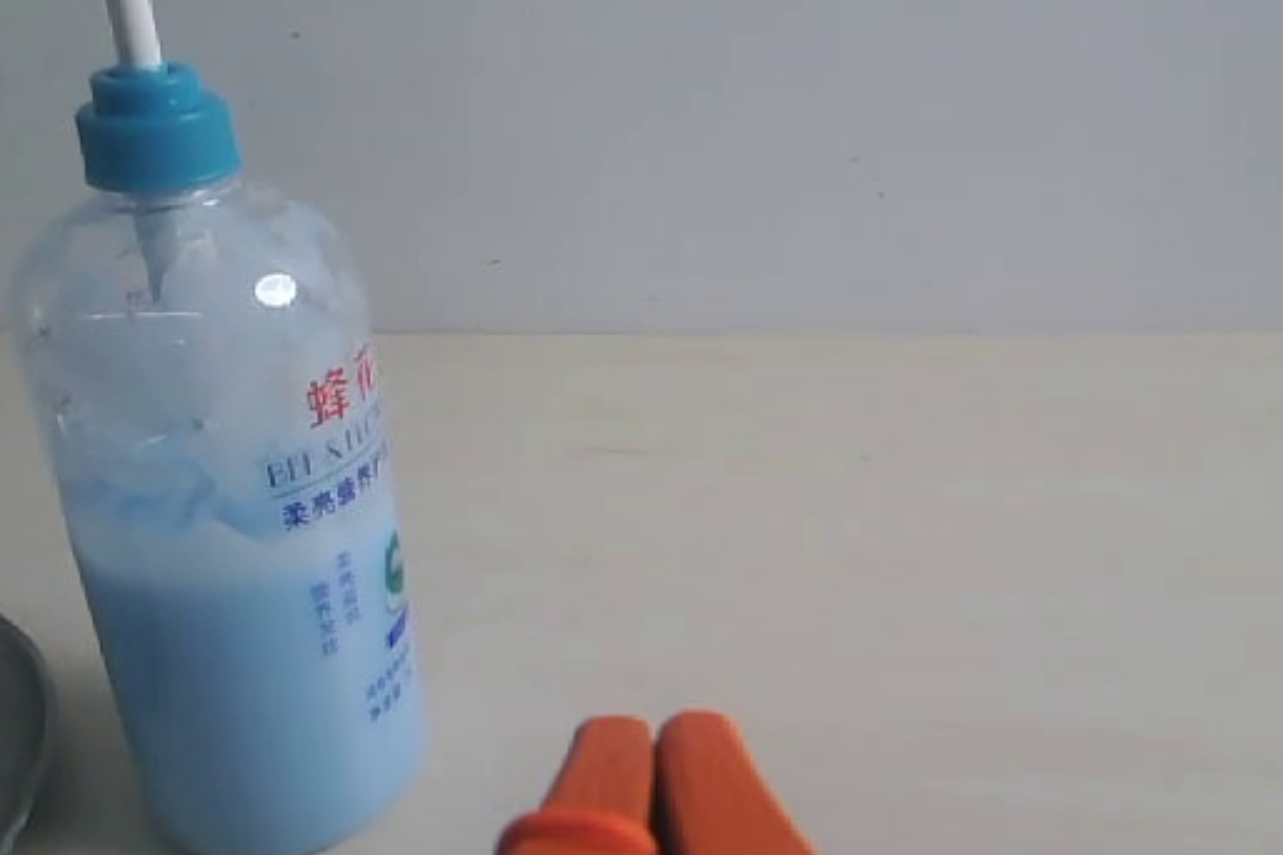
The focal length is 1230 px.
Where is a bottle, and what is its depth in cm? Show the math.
Pixel: (196, 346)
Edges: (39, 420), (370, 329)
Size in the image = √((370 - 39)² + (420 - 329)²) = 343 px
True size ≈ 8.4 cm
Depth = focal length × true size / size in the image = 1230 × 8.4 / 343 = 30.1 cm
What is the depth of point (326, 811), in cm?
36.4
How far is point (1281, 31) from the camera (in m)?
0.592
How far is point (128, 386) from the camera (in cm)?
29.6
